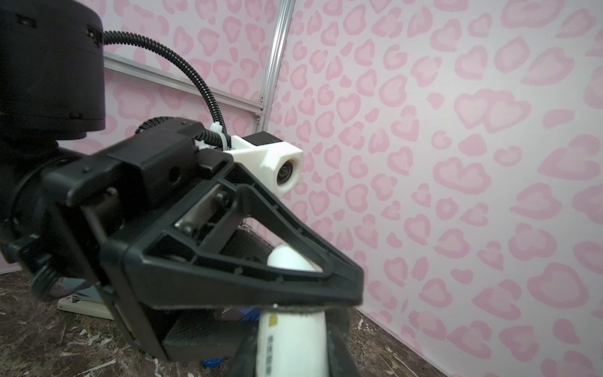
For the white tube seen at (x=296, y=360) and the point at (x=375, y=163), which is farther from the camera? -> The point at (x=375, y=163).
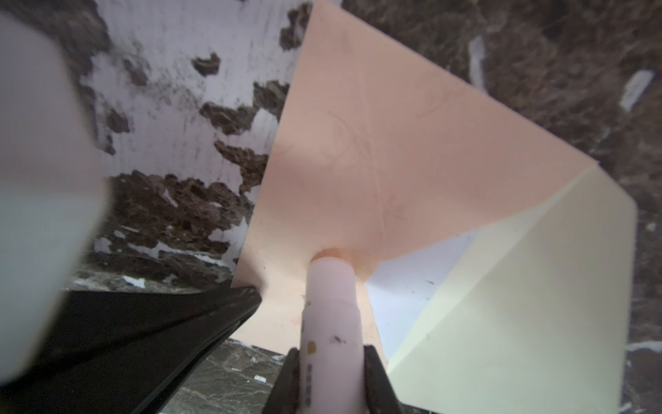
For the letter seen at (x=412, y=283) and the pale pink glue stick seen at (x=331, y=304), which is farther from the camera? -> The letter.
